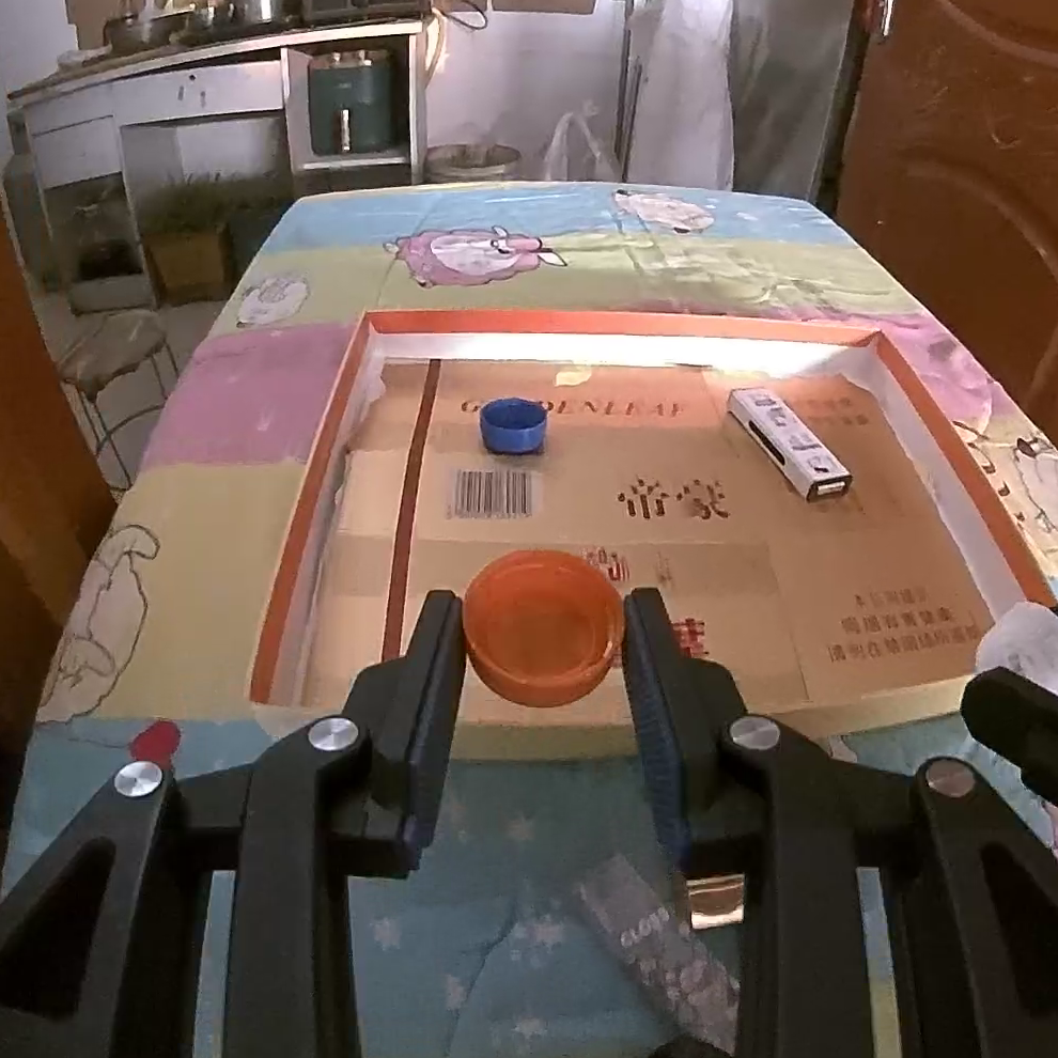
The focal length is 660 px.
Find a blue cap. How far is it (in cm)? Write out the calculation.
Location: (512, 429)
Opposite edges: (479, 426), (546, 426)
Size in pixels = 546 - 479 = 67 px
Actual size: about 3.0 cm
Distance from the camera = focal length * actual size / size in pixels = 660 * 3.0 / 67 = 29.6 cm
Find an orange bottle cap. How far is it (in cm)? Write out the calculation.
Location: (545, 638)
Opposite edges: (539, 548), (547, 708)
Size in pixels = sqrt((547 - 539)^2 + (708 - 548)^2) = 160 px
Actual size: about 3.1 cm
Distance from the camera = focal length * actual size / size in pixels = 660 * 3.1 / 160 = 12.8 cm
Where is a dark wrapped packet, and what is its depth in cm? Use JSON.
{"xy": [660, 951], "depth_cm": 13.3}
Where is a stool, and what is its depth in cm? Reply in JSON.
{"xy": [117, 355], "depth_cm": 102.6}
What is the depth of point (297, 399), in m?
0.330
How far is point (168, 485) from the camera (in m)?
0.273
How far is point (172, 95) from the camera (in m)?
1.307
